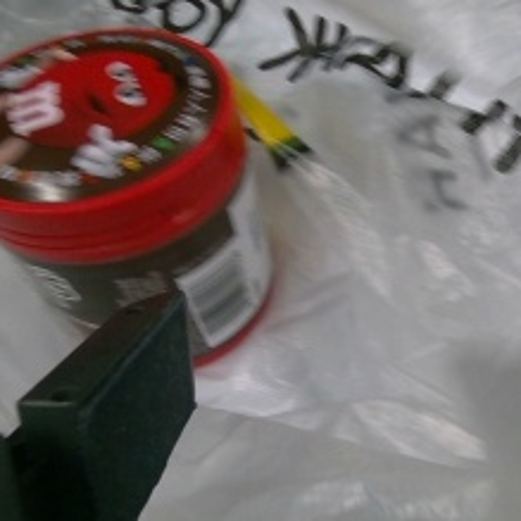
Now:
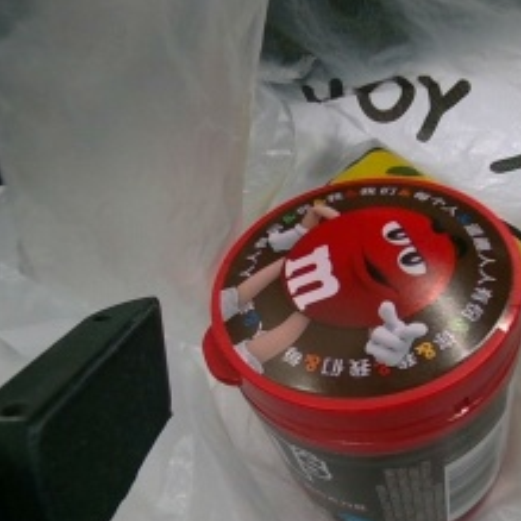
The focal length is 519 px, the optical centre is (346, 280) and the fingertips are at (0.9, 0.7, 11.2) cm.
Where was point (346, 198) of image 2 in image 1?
[83, 44]
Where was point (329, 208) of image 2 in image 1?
[65, 51]
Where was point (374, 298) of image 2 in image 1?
[88, 123]
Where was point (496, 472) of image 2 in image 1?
[254, 303]
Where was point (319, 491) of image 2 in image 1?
[78, 318]
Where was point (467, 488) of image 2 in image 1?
[219, 310]
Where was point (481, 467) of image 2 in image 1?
[227, 290]
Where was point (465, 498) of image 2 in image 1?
[220, 321]
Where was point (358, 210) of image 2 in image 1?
[92, 54]
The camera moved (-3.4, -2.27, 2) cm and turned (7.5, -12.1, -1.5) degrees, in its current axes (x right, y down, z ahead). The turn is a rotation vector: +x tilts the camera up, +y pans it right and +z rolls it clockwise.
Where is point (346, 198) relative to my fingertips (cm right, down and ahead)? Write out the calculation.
Match in image 1: (83, 44)
Lens distortion: small
With the camera's turn undone = (83, 44) rotated by (-7.5, 12.1, 1.5) degrees = (222, 131)
Shift in x = 222 - 346 = -124 px
Pixels from centre = 222 - 346 = -124 px
Depth = (focal length * move right - pixels from centre * move ahead) / shift = (519 * (-3.4) - (-124) * 2) / (-124) = (-1764.6 - (-248)) / (-124) = -1516.6 / (-124) = 12.2 cm
Right of the camera = (x - centre x) * depth / focal length = (346 - 346) * 12.2 / 519 = 0.0 cm
Down from the camera = (y - centre y) * depth / focal length = (198 - 280) * 12.2 / 519 = -1.9 cm
Offset = (right, down, depth) - fingertips = (0.0, -1.9, 12.2) - (0.9, 0.7, 11.2) = (-0.9, -2.6, 1.0) cm
Between the fingers? no
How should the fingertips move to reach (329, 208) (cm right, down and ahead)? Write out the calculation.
Match in image 1: (65, 51)
Lens distortion: small
With the camera's turn undone = (65, 51) rotated by (-7.5, 12.1, 1.5) degrees = (207, 138)
Shift in x = 207 - 329 = -122 px
Pixels from centre = 207 - 346 = -139 px
Depth = (focal length * move right - pixels from centre * move ahead) / shift = (519 * (-3.4) - (-139) * 2) / (-122) = (-1764.6 - (-278)) / (-122) = -1486.6 / (-122) = 12.2 cm
Right of the camera = (x - centre x) * depth / focal length = (329 - 346) * 12.2 / 519 = -0.4 cm
Down from the camera = (y - centre y) * depth / focal length = (208 - 280) * 12.2 / 519 = -1.7 cm
Offset = (right, down, depth) - fingertips = (-0.4, -1.7, 12.2) - (0.9, 0.7, 11.2) = (-1.3, -2.4, 1.0) cm
Between the fingers? no
